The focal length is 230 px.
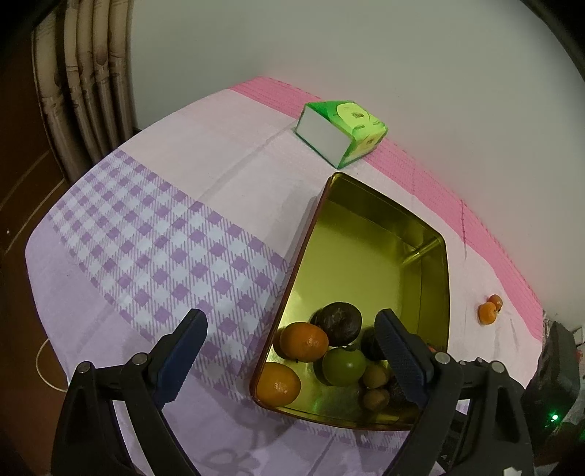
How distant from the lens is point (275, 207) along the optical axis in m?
0.244

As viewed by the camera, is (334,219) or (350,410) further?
(334,219)

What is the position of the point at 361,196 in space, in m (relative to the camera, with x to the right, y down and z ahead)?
(0.082, -0.061, 0.250)

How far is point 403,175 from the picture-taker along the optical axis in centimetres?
37.2

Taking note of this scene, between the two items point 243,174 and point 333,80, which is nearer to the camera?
point 243,174

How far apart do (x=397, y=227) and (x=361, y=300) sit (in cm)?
11.2

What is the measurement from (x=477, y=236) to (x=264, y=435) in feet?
1.754

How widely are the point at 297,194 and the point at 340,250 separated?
0.083 metres

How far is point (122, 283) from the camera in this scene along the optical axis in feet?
0.523

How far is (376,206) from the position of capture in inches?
9.99

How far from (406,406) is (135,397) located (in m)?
0.241

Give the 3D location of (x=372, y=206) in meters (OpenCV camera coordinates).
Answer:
(0.098, -0.051, 0.256)

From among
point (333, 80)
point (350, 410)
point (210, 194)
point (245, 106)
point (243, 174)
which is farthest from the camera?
point (333, 80)

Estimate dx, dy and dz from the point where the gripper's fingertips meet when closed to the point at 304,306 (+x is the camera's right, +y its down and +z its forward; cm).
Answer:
(1.2, 1.8, 7.1)

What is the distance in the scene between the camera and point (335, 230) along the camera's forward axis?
253 mm

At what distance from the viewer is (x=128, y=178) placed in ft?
0.674

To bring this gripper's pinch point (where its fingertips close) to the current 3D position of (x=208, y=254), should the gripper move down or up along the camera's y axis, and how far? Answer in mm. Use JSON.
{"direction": "up", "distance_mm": 29}

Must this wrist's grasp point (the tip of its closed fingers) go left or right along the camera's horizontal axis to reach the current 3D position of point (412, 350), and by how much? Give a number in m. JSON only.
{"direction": "right", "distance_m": 0.048}

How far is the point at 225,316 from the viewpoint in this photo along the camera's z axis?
0.582 ft

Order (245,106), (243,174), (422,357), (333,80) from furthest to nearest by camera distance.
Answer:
(333,80) > (245,106) > (243,174) > (422,357)

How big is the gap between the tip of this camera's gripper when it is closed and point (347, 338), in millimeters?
74

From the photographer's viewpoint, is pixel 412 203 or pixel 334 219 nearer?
pixel 334 219

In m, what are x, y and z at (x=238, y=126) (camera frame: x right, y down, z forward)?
(-0.078, -0.184, 0.297)

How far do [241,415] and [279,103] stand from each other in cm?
46.9

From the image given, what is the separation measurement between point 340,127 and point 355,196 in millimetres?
103

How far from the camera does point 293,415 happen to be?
11.5cm

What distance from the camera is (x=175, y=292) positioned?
0.173 metres
